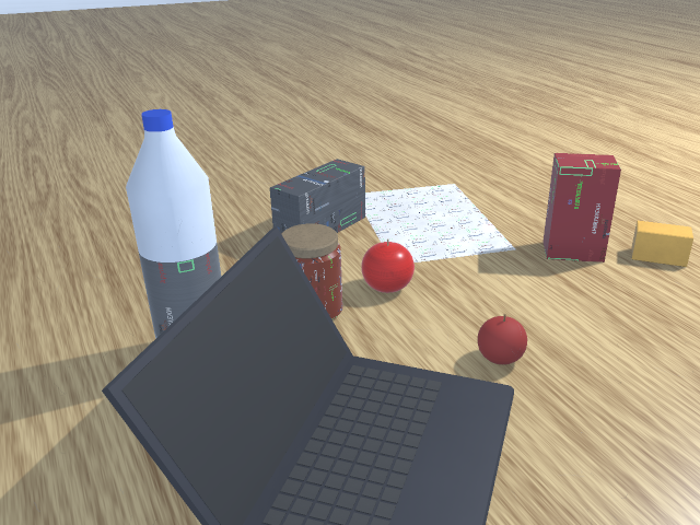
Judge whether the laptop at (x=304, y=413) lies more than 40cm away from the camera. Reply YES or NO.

YES

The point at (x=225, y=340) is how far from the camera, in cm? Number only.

66.2

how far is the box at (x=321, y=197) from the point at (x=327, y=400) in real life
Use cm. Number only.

43.0

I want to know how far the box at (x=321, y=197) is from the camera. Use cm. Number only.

110.5

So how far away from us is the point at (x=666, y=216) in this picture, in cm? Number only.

120.3

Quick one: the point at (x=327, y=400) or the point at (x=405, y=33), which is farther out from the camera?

point at (x=405, y=33)

